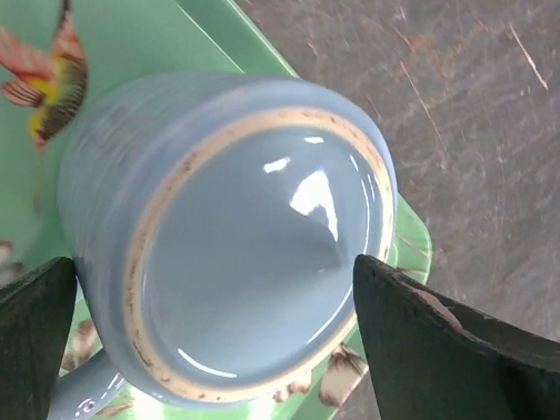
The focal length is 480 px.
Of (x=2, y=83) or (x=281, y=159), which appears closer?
(x=281, y=159)

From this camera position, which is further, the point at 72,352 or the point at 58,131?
the point at 72,352

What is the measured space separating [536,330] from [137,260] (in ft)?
1.514

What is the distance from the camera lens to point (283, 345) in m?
0.149

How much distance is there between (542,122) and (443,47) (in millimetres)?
127

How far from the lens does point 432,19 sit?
26.6 centimetres

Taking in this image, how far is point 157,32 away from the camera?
0.589 ft

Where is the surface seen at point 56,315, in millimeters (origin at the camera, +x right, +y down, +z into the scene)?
(-60, 28, 123)

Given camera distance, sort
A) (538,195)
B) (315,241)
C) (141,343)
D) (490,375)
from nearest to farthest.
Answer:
(490,375)
(141,343)
(315,241)
(538,195)

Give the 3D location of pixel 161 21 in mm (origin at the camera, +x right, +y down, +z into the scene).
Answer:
(-45, -72, 179)

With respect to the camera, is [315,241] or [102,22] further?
[102,22]

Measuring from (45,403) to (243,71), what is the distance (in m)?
0.149

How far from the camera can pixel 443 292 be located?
36.5cm

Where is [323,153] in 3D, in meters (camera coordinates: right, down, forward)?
(0.011, -0.015, 0.131)

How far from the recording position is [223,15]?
18.1cm

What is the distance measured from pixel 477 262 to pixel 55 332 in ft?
1.069

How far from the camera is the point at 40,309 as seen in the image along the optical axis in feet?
0.366

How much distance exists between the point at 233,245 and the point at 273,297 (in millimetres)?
24

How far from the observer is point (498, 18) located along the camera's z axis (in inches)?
11.60

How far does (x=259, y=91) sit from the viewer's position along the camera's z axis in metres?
0.117

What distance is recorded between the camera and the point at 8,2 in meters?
0.148

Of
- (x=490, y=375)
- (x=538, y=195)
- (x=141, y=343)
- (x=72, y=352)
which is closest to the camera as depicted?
(x=490, y=375)

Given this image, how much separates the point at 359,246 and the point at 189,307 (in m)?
0.057
